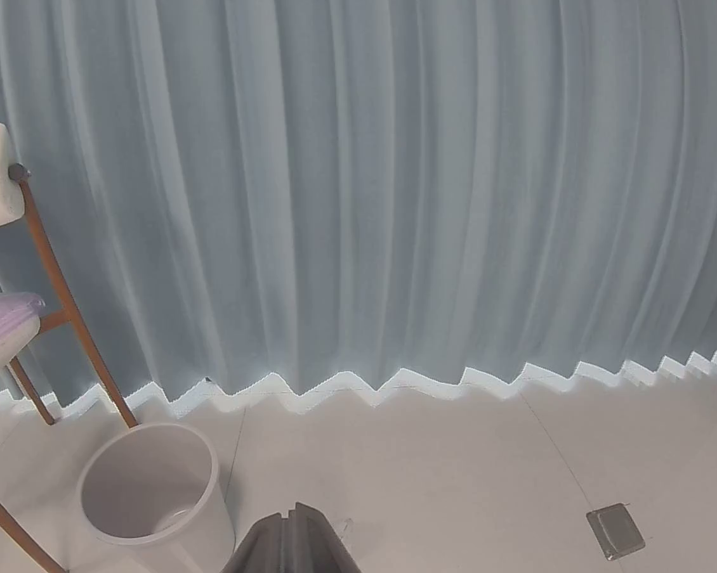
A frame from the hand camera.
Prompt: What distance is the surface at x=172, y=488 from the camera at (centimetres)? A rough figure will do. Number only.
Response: 48

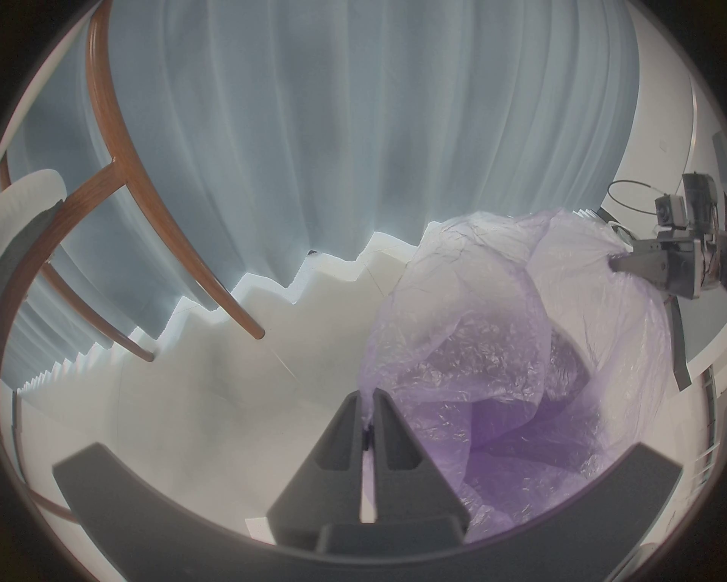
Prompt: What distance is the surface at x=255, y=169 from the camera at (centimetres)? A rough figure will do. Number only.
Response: 27

